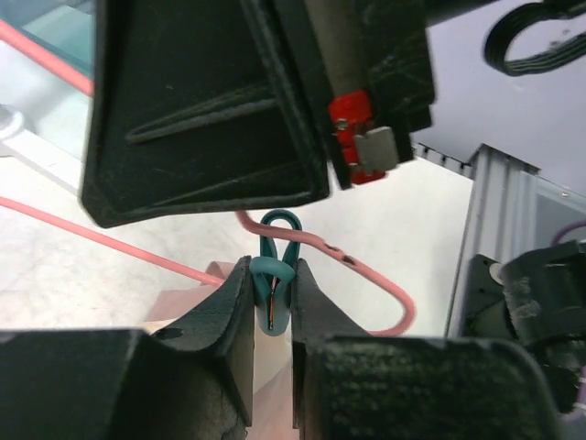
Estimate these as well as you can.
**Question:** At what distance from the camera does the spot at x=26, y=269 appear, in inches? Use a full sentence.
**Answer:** Looking through the camera, the spot at x=26, y=269 is about 13.4in away.

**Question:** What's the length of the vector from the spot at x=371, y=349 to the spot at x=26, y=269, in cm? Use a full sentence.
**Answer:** The spot at x=371, y=349 and the spot at x=26, y=269 are 40.6cm apart.

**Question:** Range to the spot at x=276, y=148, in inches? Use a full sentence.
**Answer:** The spot at x=276, y=148 sits 3.4in from the camera.

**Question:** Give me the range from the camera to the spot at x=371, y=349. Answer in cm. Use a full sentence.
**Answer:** The depth of the spot at x=371, y=349 is 3.2cm.

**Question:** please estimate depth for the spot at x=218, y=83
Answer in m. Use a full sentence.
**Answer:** In this image, the depth of the spot at x=218, y=83 is roughly 0.080m.

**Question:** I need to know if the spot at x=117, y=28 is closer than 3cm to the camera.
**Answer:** No.

